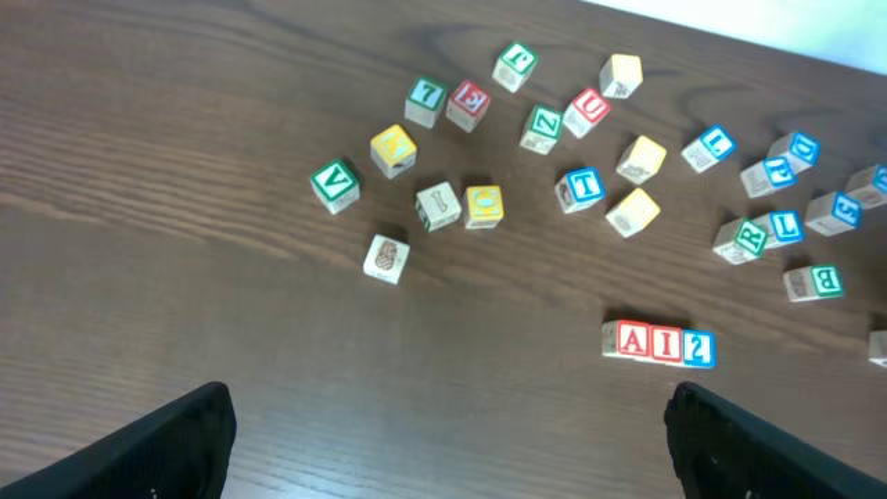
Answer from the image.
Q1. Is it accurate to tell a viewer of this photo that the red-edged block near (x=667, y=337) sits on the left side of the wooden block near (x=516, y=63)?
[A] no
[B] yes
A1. A

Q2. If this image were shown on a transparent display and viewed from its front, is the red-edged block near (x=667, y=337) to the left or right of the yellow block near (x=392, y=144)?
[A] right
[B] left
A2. A

